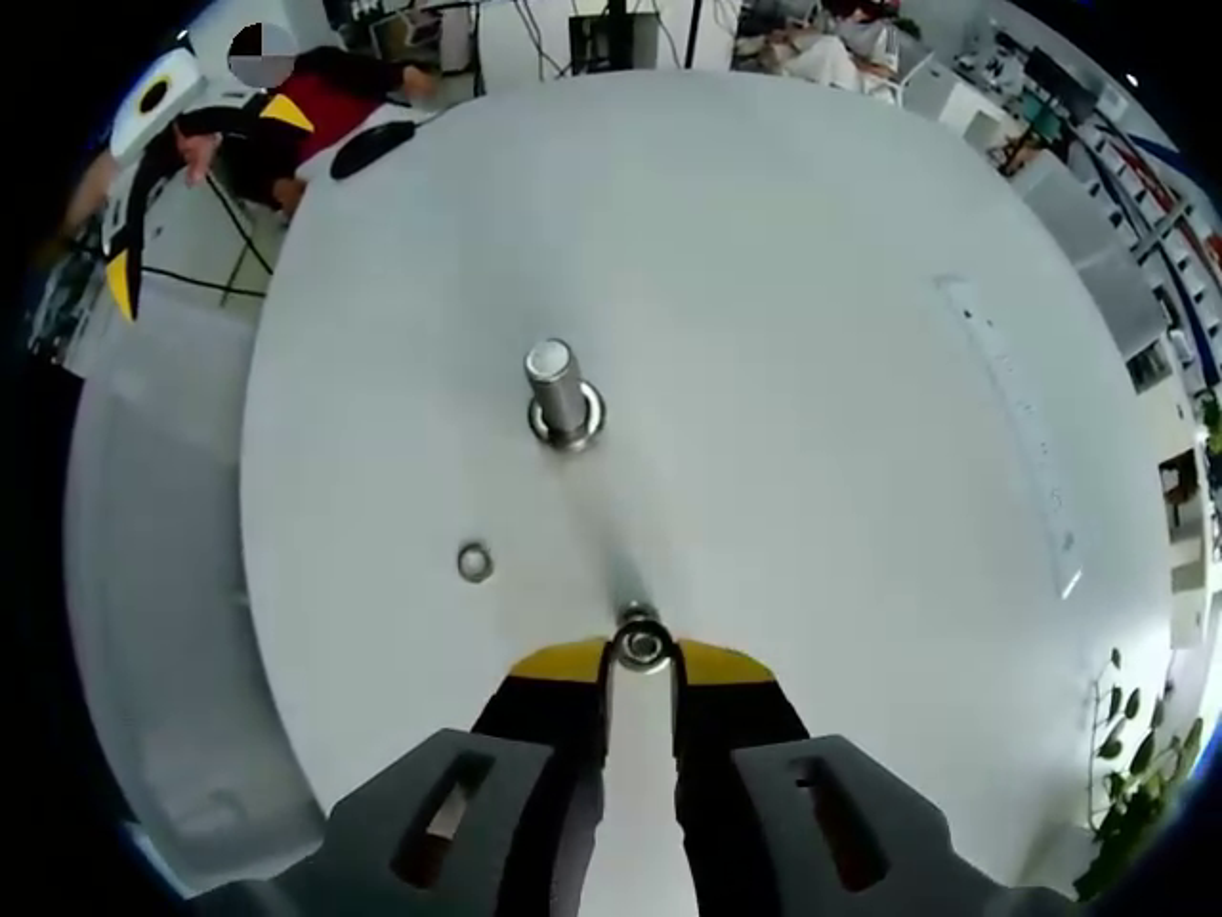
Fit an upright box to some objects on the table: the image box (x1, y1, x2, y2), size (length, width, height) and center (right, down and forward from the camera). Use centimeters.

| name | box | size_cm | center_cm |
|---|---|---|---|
| metal bolt | [525, 338, 605, 451] | [3.4, 2.6, 6.7] | [-2.0, -2.3, 16.9] |

